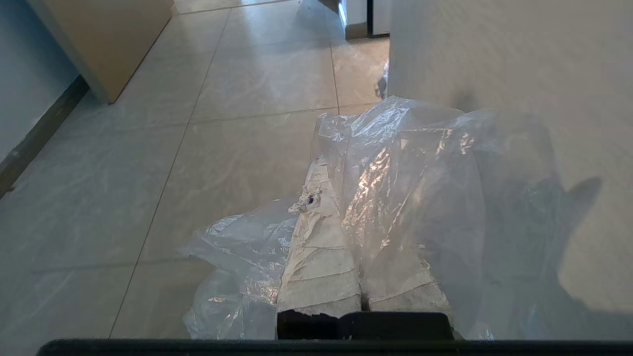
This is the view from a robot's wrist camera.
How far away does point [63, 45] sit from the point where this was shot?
4.1 ft
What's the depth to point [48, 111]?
4.4 ft
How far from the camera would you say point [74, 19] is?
4.1 ft
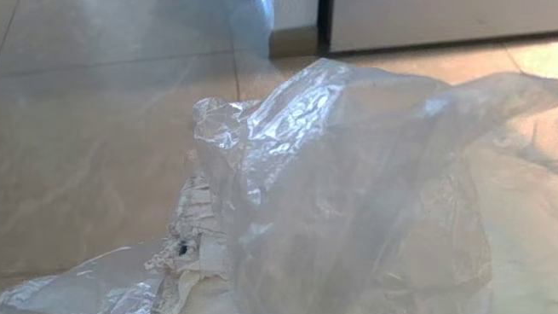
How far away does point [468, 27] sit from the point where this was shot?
4.4 ft
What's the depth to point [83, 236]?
3.1 ft
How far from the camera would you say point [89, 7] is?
5.1 ft
